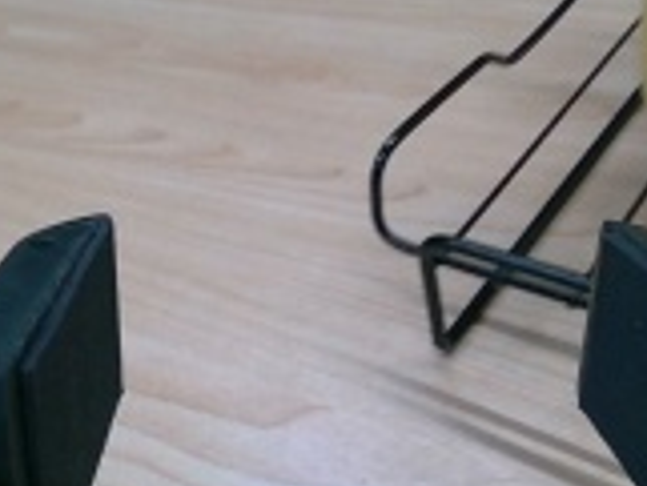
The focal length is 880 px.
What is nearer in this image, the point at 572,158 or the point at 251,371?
the point at 251,371

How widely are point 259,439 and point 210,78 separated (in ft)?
0.671

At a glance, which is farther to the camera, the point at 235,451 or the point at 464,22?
the point at 464,22

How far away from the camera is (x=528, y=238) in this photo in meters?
0.273

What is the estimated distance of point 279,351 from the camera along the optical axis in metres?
0.256

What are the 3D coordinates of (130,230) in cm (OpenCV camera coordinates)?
(-7.0, -0.4, 31.3)

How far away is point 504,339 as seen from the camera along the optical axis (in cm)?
24.5

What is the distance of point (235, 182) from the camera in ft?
1.066

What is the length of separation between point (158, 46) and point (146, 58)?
12mm

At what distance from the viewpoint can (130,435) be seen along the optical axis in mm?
241

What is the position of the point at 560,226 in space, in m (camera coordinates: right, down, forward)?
(0.074, -0.005, 0.277)

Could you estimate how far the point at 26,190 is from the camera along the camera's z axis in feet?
1.142

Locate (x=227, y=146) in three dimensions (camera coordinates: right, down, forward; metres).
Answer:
(-0.039, -0.038, 0.345)

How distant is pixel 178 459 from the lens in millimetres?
232

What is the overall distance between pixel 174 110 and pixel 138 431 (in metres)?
0.173

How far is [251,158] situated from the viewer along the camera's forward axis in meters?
0.336

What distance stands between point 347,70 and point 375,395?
178 millimetres

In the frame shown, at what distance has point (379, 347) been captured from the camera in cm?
25.0

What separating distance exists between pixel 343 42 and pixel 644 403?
0.321m

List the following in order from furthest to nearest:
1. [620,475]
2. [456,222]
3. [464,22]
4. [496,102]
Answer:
1. [464,22]
2. [496,102]
3. [456,222]
4. [620,475]

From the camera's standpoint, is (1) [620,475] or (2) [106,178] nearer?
(1) [620,475]

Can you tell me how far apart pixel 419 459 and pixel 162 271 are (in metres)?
0.116

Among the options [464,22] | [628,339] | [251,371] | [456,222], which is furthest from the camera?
[464,22]
